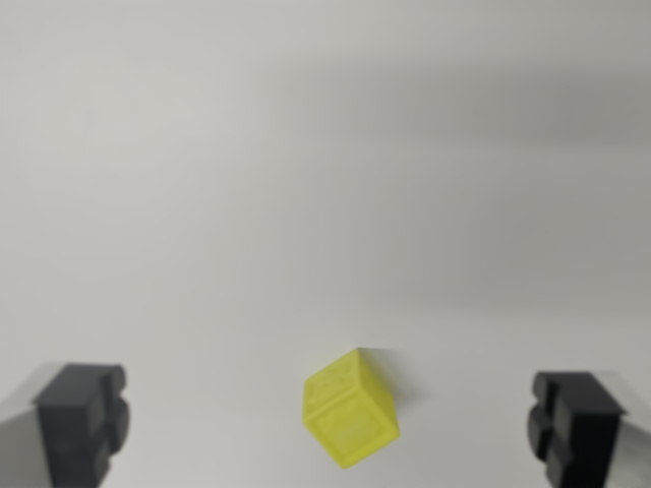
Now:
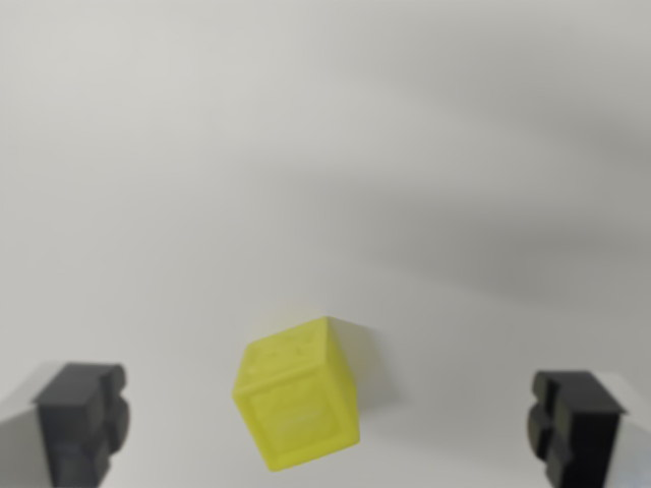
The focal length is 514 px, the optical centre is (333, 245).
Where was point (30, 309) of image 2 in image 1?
[147, 390]
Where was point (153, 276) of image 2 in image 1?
[226, 348]
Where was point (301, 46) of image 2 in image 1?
[291, 169]
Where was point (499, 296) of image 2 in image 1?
[481, 304]
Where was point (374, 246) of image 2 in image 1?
[379, 290]
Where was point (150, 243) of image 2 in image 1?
[219, 326]
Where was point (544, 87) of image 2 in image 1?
[472, 152]
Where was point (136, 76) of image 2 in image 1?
[184, 217]
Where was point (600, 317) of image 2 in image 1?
[563, 302]
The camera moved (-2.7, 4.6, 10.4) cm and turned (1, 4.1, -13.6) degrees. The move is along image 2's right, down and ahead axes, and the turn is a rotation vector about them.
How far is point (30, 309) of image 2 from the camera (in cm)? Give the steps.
In image 1: (147, 390)
Lens distortion: small
With the camera's turn undone = (147, 390) rotated by (-1, -4.1, 13.6) degrees = (72, 350)
Parallax in x = 72 − 30 = 42 px
Pixels from centre = 72 − 333 = -261 px
Depth = (focal length × move right − pixels from centre × move ahead) ÷ parallax = (514 × (-2.7) − (-261) × 10.4) ÷ 42 = (-1387.8 − (-2714.4)) ÷ 42 = 1326.6 ÷ 42 = 31.6 cm
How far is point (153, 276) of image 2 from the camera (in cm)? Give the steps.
In image 1: (226, 348)
Lens distortion: small
With the camera's turn undone = (226, 348) rotated by (-1, -4.1, 13.6) degrees = (164, 326)
Parallax in y = 326 − 276 = 50 px
Pixels from centre = 326 − 245 = 81 px
Depth = (focal length × move down − pixels from centre × move ahead) ÷ parallax = (514 × 4.6 − 81 × 10.4) ÷ 50 = (2364.4 − 842.4) ÷ 50 = 1522 ÷ 50 = 30.4 cm
